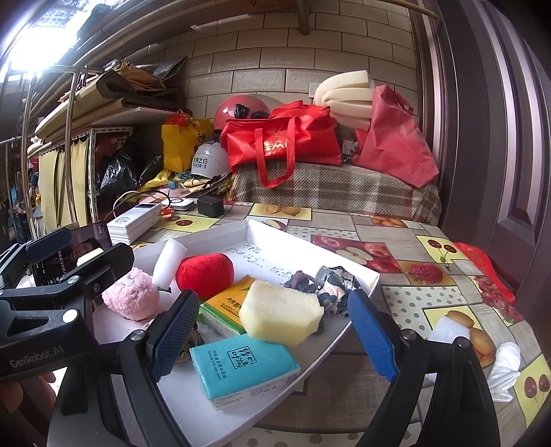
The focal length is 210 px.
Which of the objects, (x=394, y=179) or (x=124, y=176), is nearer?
(x=394, y=179)

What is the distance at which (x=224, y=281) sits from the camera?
0.213 m

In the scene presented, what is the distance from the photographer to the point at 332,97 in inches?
24.59

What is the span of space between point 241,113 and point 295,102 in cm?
21.2

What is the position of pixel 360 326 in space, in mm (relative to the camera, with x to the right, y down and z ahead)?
(44, 47, 94)

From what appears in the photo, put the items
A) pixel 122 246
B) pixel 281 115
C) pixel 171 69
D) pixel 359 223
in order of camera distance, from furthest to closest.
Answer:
pixel 171 69
pixel 281 115
pixel 359 223
pixel 122 246

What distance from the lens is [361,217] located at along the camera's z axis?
52.5 centimetres

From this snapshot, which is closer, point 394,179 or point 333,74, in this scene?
point 394,179

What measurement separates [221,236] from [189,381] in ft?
0.807

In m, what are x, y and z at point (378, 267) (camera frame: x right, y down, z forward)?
(0.177, 0.057, 0.322)

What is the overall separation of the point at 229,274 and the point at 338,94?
71.7cm

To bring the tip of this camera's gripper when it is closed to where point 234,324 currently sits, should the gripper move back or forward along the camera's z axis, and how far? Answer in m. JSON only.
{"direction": "forward", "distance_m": 0.044}

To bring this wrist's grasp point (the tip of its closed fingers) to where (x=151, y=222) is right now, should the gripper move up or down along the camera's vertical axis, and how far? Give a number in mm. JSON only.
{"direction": "up", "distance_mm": 60}

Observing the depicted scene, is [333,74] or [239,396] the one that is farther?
[333,74]

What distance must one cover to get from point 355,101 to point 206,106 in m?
0.764

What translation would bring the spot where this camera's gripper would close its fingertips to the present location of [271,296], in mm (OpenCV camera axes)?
(-2, 17, 47)

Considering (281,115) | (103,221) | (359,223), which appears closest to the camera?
(103,221)

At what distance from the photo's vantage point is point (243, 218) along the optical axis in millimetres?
511

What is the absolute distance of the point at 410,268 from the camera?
31.5 cm

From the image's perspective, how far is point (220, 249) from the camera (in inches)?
13.85

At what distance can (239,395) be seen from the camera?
0.379 feet

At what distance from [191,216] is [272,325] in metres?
0.424

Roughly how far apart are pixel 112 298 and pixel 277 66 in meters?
1.121

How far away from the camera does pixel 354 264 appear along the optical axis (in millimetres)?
254

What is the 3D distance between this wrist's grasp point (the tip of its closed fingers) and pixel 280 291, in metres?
0.057

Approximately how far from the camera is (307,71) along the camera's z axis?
0.799 metres

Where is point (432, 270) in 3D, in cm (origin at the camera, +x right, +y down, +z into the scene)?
(29.3, 6.8, 30.5)
